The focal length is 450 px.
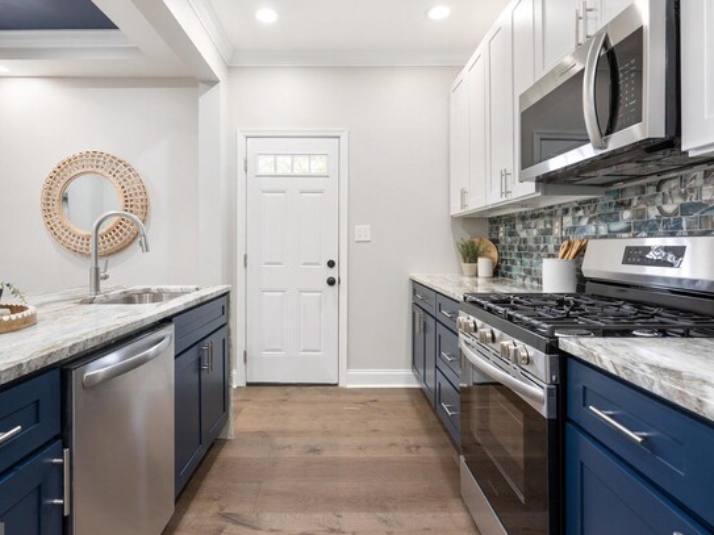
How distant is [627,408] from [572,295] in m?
1.09

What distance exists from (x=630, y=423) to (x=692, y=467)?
0.52 ft

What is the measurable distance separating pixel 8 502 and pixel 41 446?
130 millimetres

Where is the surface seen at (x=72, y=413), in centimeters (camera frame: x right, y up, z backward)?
(-68, -35, -104)

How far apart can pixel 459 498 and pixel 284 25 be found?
3.05 metres

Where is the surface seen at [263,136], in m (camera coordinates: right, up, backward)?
(-0.75, 1.04, -3.57)

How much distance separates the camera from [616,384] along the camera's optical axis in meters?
0.95

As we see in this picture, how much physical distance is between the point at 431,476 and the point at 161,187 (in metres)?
2.91

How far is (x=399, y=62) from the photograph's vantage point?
142 inches

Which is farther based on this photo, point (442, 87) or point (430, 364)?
point (442, 87)

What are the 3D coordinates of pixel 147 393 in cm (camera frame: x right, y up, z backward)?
(-69, -41, -145)

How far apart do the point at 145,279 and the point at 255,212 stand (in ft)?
3.51

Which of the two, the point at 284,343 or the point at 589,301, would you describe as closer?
the point at 589,301

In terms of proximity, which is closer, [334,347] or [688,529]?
[688,529]

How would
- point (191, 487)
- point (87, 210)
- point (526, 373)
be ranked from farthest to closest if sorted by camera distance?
point (87, 210)
point (191, 487)
point (526, 373)

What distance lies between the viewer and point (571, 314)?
1390 millimetres

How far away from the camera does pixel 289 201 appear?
11.8ft

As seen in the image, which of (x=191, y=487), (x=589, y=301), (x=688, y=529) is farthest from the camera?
(x=191, y=487)

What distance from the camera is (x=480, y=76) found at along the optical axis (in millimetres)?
2835

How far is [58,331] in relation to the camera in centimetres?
118

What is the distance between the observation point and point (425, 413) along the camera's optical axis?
307 centimetres

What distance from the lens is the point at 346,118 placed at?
363 centimetres

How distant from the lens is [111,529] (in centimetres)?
121
